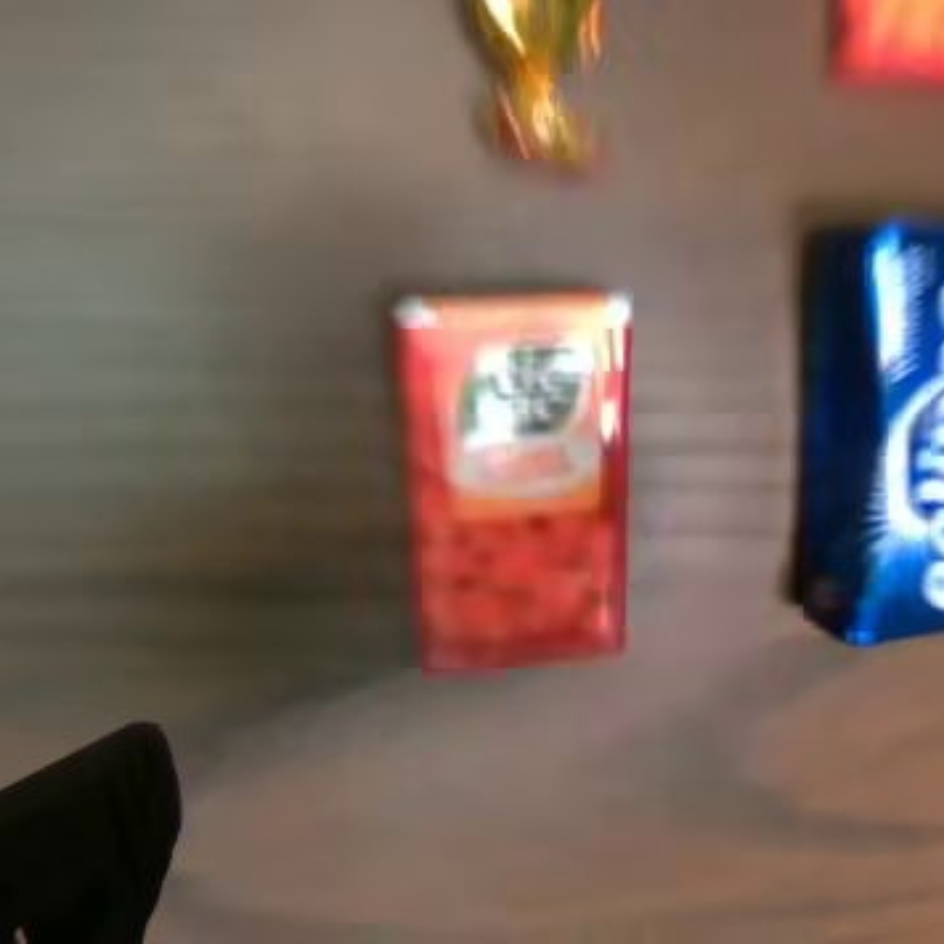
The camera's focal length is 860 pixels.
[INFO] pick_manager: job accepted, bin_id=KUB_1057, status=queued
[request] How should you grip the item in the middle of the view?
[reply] Gently, across its narrow sides.
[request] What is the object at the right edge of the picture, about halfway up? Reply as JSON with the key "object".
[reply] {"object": "blue package with white markings"}
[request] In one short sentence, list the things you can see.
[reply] I can see a small red box with a label, a shiny gold wrapper, a blue package, part of another red item and a black gripper part on a wooden-looking surface.
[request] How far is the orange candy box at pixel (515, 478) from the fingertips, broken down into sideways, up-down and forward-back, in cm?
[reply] 1 cm to the left / 1 cm up / 6 cm forward
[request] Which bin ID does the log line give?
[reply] KUB_1057
